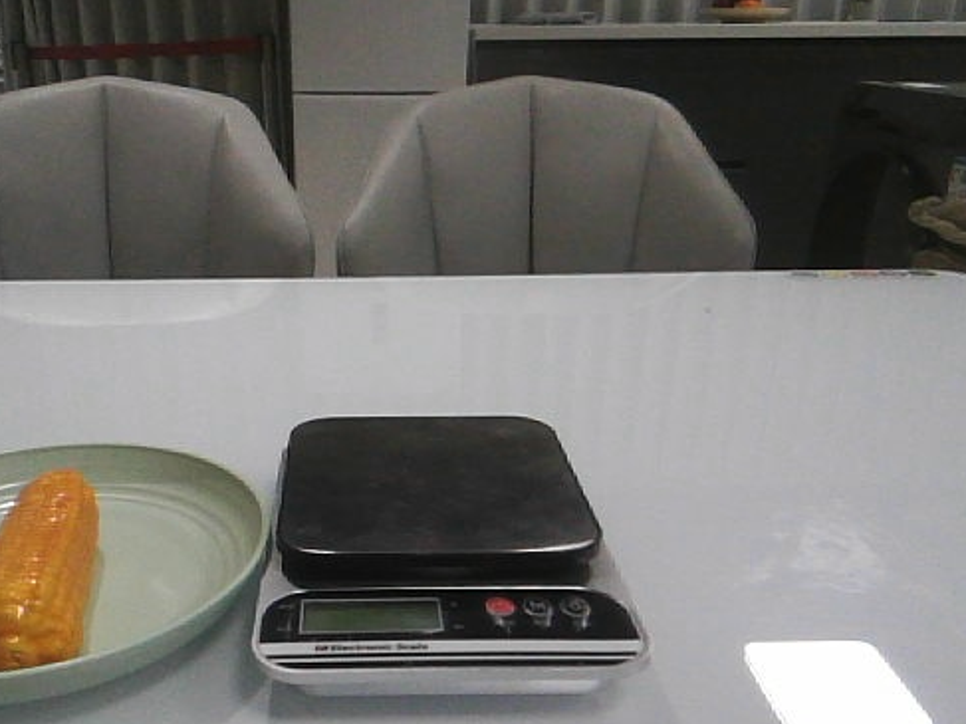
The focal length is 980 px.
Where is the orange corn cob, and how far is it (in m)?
(30, 592), 0.351 m
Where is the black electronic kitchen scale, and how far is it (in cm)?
(433, 554), 39.4 cm
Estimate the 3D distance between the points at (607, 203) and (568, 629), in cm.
92.4
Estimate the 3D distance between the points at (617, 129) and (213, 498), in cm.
91.3
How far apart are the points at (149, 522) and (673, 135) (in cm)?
94.3
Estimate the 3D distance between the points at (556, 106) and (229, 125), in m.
0.411
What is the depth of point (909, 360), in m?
0.725
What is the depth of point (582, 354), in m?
0.749
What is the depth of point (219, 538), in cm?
46.4
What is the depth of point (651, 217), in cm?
116.6
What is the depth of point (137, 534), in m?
0.472
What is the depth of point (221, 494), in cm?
48.0
